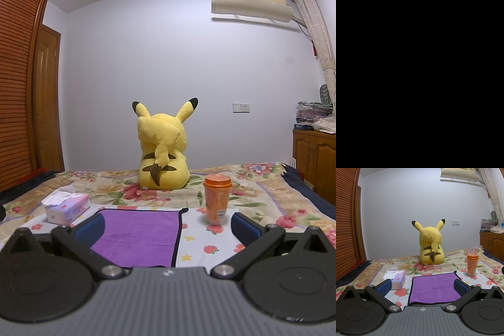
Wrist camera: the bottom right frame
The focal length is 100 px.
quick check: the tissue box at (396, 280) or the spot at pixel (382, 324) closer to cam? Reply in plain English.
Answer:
Of the two, the tissue box at (396, 280) and the spot at pixel (382, 324), the one nearest the camera is the spot at pixel (382, 324).
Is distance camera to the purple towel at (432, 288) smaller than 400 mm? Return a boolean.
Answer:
False
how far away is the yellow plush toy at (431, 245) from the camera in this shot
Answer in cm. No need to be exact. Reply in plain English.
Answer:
The estimated depth of the yellow plush toy at (431, 245) from the camera is 87 cm.
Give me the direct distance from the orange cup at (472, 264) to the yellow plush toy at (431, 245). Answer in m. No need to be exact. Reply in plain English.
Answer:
Straight-line distance, the orange cup at (472, 264) to the yellow plush toy at (431, 245): 0.43 m.
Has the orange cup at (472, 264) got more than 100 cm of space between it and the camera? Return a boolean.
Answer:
False
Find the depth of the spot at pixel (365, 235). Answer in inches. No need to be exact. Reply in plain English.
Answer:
The range from the camera to the spot at pixel (365, 235) is 72 in.
